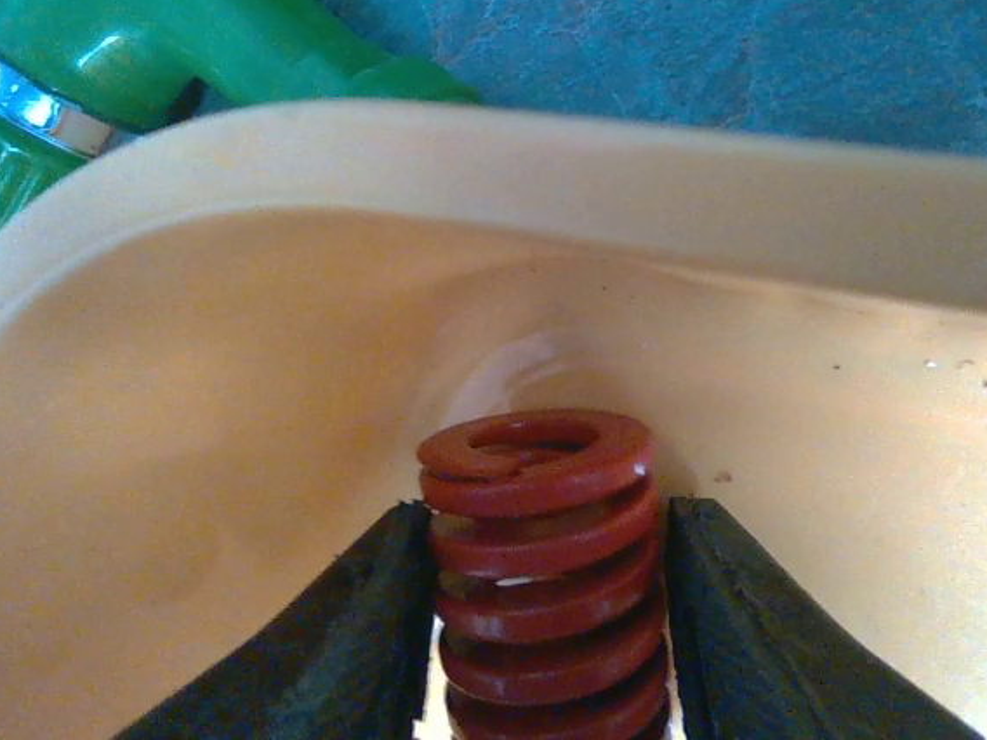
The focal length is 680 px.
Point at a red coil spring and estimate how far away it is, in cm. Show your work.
Location: (544, 527)
Opposite edges: (440, 585), (658, 570)
Size in the image = sqrt((658 - 440)^2 + (585 - 570)^2) = 219 px
True size ≈ 2.7 cm
Distance from the camera = focal length * true size / size in the image = 680 * 2.7 / 219 = 8.4 cm
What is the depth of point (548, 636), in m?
0.08
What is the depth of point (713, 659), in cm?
7.2
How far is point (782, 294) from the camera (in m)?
0.09
